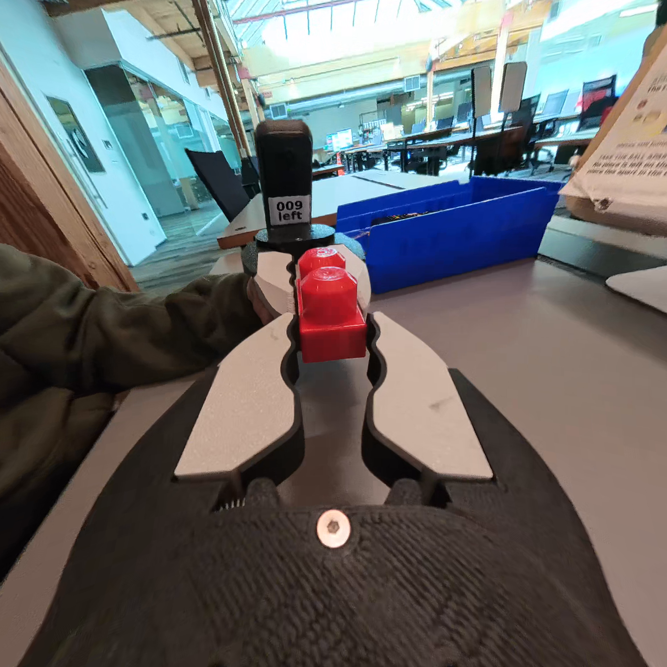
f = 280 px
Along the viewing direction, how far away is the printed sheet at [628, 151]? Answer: roughly 26.4 cm
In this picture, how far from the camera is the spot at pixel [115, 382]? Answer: roughly 33.1 cm
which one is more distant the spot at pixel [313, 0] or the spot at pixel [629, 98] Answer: the spot at pixel [313, 0]
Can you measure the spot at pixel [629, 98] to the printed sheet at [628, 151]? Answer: roughly 6.3 cm
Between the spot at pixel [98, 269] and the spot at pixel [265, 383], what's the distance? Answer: roughly 92.6 cm
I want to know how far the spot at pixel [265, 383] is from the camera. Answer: roughly 8.7 cm
